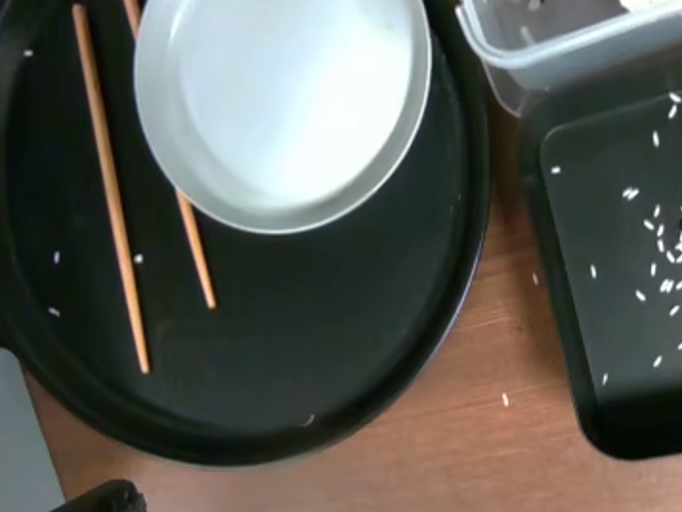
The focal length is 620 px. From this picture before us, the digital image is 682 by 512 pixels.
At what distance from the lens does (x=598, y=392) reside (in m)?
0.327

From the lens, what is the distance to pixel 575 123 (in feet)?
1.072

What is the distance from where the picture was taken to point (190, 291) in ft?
1.387

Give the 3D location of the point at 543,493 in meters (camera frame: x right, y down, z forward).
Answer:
(0.117, 0.138, 0.340)

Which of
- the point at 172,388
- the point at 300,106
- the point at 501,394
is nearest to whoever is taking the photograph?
the point at 501,394

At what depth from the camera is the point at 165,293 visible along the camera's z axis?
0.430 meters

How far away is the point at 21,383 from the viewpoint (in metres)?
0.480

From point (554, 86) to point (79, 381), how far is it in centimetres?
36.6

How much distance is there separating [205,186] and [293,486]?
0.198 meters

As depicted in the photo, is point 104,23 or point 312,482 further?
point 104,23

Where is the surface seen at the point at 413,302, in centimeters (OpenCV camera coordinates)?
(4.4, 2.8, 36.4)

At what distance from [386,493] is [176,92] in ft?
0.930

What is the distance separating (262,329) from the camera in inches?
15.87

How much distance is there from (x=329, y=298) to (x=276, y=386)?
0.068 metres

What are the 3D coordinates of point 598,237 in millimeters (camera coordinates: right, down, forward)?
(141, -10, 324)

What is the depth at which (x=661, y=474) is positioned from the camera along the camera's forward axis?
0.315m

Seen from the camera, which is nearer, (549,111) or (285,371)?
(549,111)

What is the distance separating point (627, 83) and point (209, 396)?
318 millimetres

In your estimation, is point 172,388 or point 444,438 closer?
point 444,438

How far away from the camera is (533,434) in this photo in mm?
342

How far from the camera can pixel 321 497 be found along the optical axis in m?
0.395

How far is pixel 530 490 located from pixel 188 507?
0.234 metres

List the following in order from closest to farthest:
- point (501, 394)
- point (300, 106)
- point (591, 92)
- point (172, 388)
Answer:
point (591, 92) → point (501, 394) → point (300, 106) → point (172, 388)
